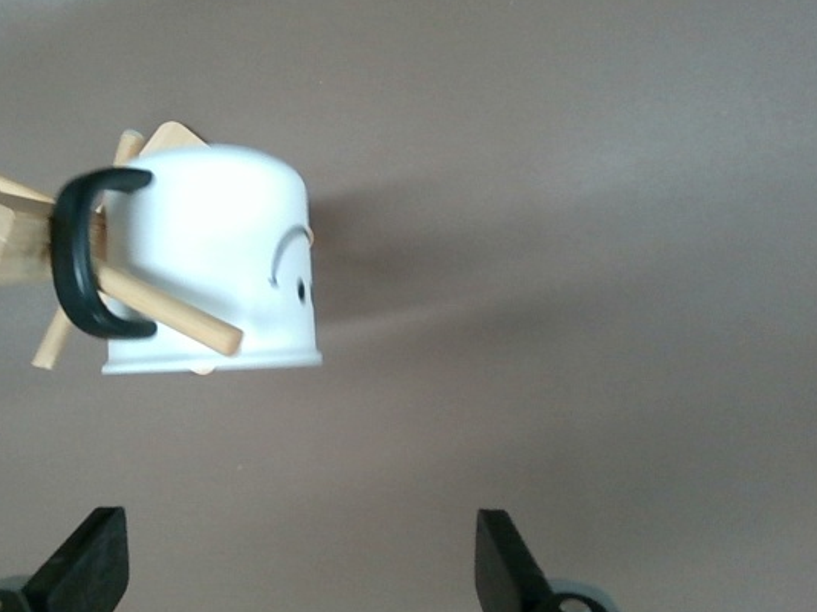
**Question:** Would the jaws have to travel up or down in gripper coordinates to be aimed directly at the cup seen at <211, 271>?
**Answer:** up

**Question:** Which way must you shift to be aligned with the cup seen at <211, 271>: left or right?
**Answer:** left

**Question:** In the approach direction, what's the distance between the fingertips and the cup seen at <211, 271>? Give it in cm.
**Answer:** approximately 7.3 centimeters

